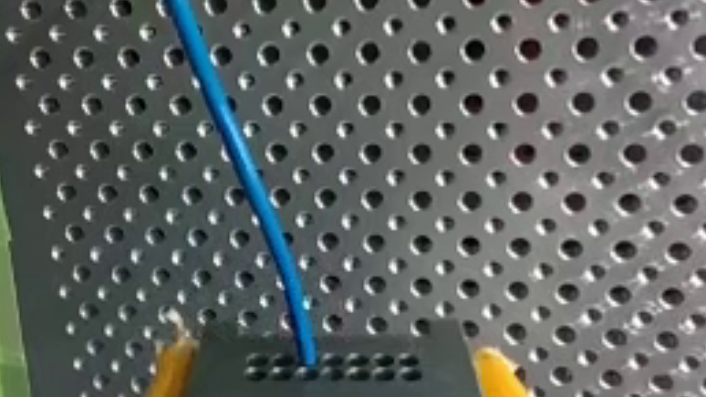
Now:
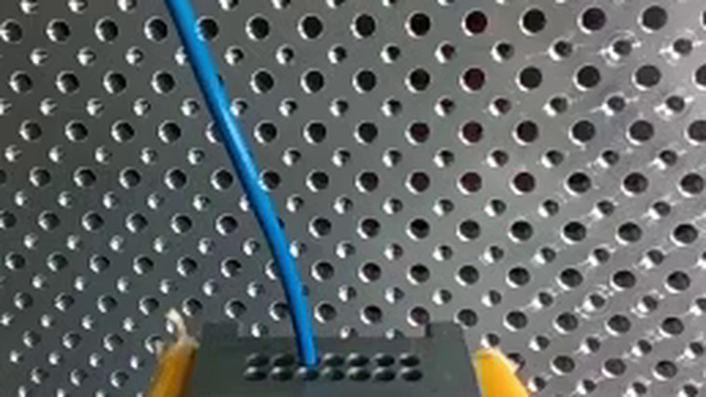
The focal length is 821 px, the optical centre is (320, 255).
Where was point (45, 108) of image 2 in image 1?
[113, 129]
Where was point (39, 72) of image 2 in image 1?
[110, 96]
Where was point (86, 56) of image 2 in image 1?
[154, 80]
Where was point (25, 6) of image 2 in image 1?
[98, 34]
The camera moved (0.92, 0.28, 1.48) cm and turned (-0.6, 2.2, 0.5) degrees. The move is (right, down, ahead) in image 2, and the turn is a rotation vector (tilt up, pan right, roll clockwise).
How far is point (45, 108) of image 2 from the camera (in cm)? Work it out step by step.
In image 1: (113, 129)
Lens distortion: small
Without the rotation = (113, 129) rotated by (0.6, -2.2, -0.5) degrees = (78, 121)
Shift in x = 78 - 45 = 33 px
Pixels from centre = 78 - 320 = -242 px
Depth = (focal length * move right - pixels from centre * move ahead) / shift = (821 * 0.92 - (-242) * 1.48) / 33 = (755.32 - (-358.16)) / 33 = 1113.48 / 33 = 33.7 cm
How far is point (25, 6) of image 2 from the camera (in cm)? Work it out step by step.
In image 1: (98, 34)
Lens distortion: small
Without the rotation = (98, 34) rotated by (0.6, -2.2, -0.5) degrees = (61, 24)
Shift in x = 61 - 25 = 36 px
Pixels from centre = 61 - 320 = -259 px
Depth = (focal length * move right - pixels from centre * move ahead) / shift = (821 * 0.92 - (-259) * 1.48) / 36 = (755.32 - (-383.32)) / 36 = 1138.64 / 36 = 31.6 cm
